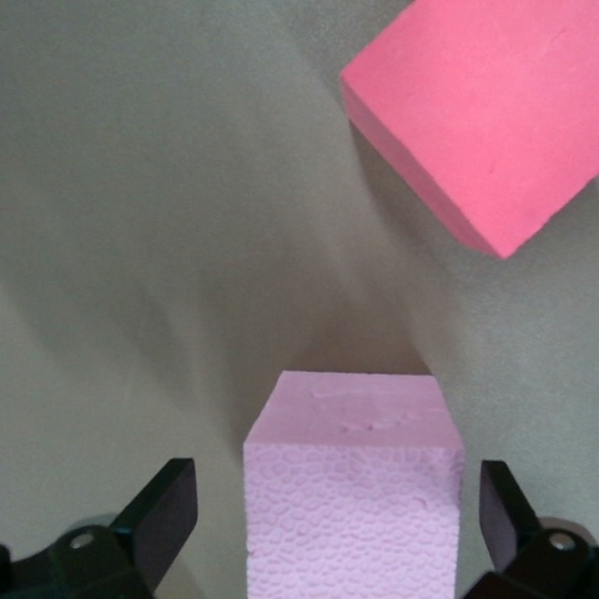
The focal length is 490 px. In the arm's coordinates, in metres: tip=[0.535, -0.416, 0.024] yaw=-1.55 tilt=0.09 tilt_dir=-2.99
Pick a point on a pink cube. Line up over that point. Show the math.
Pink cube: at (351, 481)
Spot straight below the gripper: (338, 487)
Offset right in the picture ≈ 0.006 m
Offset up in the picture ≈ 0.020 m
Picture right, in the arm's axes = (cos(yaw), sin(yaw)) = (cos(-1.55), sin(-1.55)) = (0.021, -1.000)
Picture up, in the arm's axes = (-sin(yaw), cos(yaw)) = (1.000, 0.021)
Move = offset right · picture right + offset up · picture up = 0.006 · (0.021, -1.000) + 0.020 · (1.000, 0.021) = (0.020, -0.006) m
New position = tip + move = (0.535, -0.416) + (0.020, -0.006) = (0.555, -0.422) m
Distance to move = √(0.020² + (-0.006)²) = 0.021 m
Lined up before the move (within 0.02 m)? 0.021 ≥ 0.02, so no
